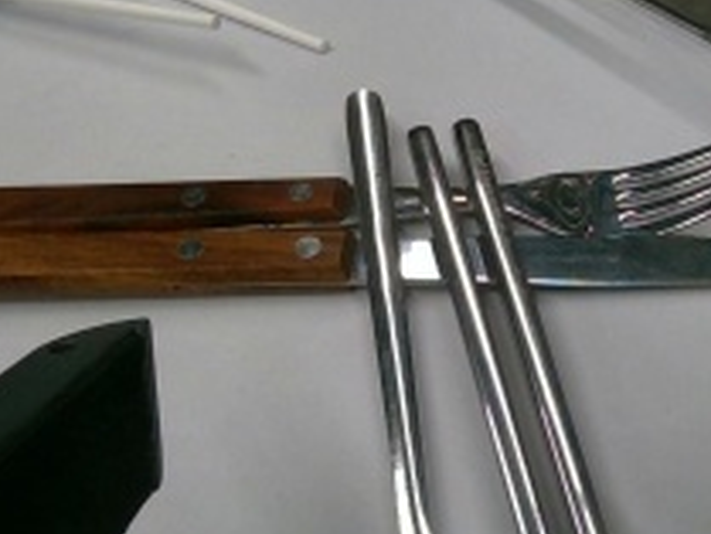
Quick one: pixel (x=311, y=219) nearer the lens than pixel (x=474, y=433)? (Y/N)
N

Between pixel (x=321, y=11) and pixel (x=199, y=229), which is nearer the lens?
pixel (x=199, y=229)

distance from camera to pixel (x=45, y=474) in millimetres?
roughly 68 mm

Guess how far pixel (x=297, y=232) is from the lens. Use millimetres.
roughly 169 mm

